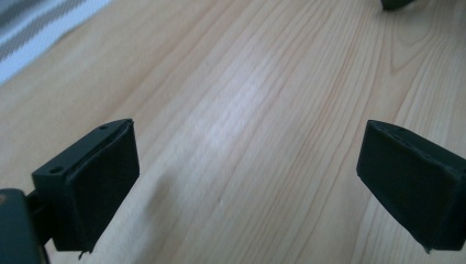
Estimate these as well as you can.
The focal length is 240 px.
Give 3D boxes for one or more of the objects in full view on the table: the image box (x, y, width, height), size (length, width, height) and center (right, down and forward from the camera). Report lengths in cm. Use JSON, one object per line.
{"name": "black plastic object", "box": [33, 120, 107, 132], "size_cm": [4.7, 1.3, 5.5], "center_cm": [-4.8, 1.9, 9.2]}

